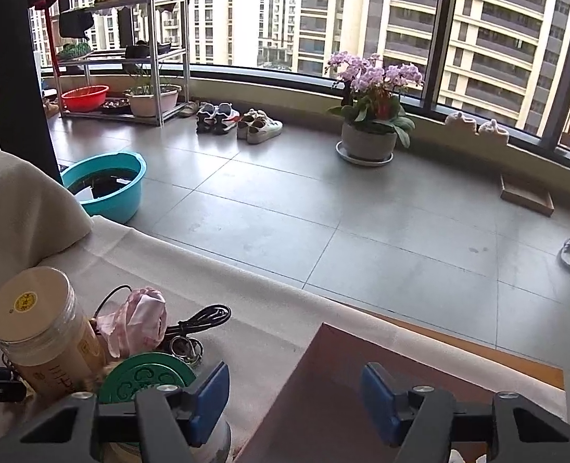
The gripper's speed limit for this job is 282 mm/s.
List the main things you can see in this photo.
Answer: There are jars, a coiled black cable, a basin, shoes, a potted plant, a metal rack and a brown box or tray.
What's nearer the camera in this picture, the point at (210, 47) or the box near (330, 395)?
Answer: box near (330, 395)
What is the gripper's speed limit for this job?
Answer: The gripper's speed limit is 282 mm/s.
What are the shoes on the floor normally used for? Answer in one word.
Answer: Walking
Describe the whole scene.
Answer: A surface covered with beige cloth is in the foreground, holding jars, a crumpled pink item, a black cable and a brown open box or tray. Beyond it is a grey tiled floor with a basin of dark water, shoes, a flowering plant and a metal rack. Large windows at the back look out on tall buildings.
